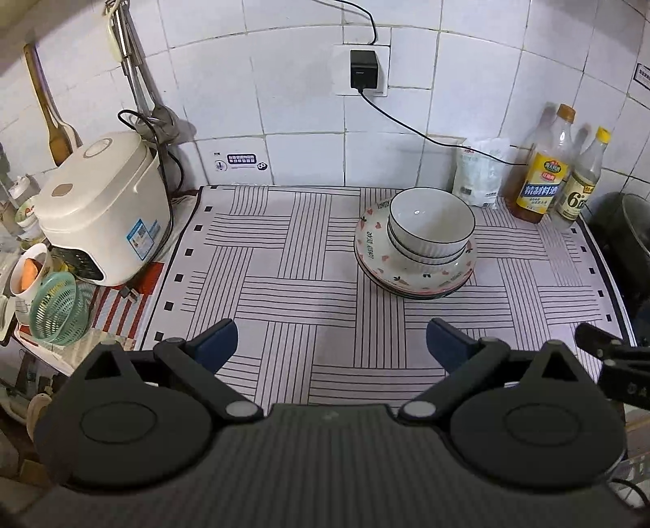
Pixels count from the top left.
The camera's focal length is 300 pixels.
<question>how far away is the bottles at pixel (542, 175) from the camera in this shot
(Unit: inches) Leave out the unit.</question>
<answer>17.1</answer>
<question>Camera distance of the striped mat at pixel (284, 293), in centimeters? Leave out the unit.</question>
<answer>46.1</answer>
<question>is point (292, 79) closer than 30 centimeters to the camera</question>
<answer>No.</answer>
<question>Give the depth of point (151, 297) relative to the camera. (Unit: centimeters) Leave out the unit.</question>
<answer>47.1</answer>
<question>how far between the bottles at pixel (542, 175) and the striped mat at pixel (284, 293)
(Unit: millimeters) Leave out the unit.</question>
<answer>518</answer>
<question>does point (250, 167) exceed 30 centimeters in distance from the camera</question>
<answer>Yes.</answer>
